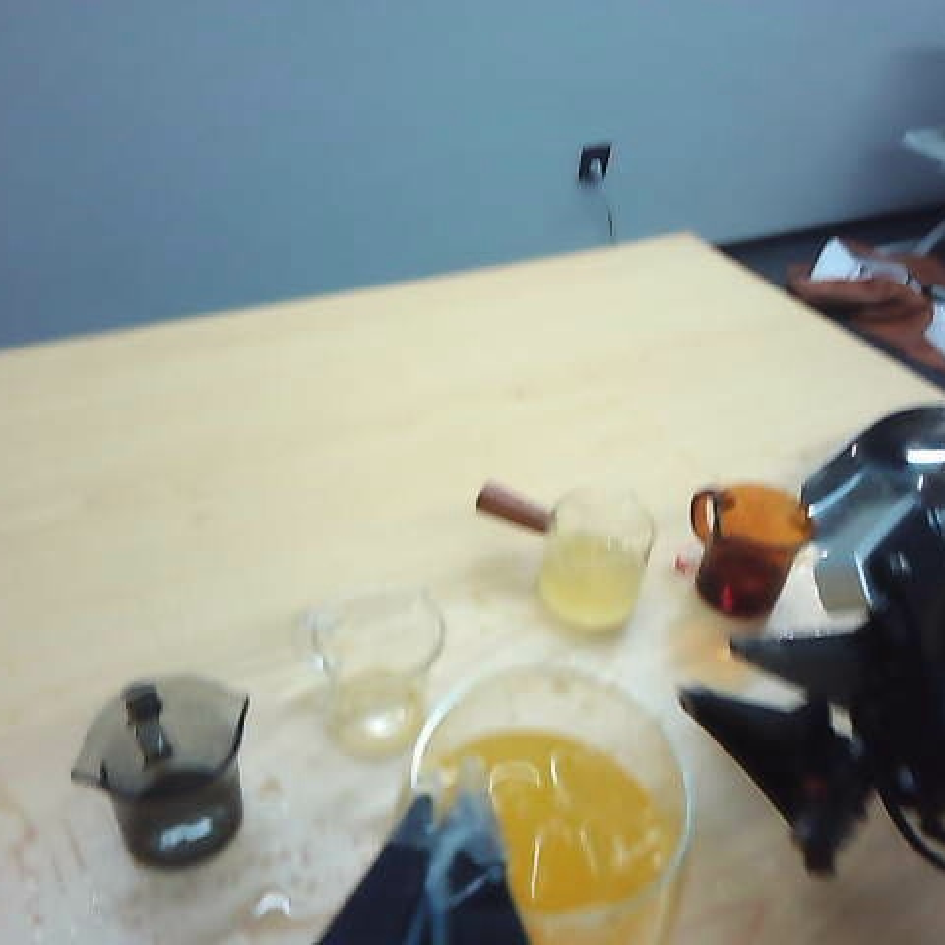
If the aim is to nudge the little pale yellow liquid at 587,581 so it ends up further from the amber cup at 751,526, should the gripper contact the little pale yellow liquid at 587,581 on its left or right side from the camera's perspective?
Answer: right
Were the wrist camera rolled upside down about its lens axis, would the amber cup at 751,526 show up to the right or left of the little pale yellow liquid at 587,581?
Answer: left
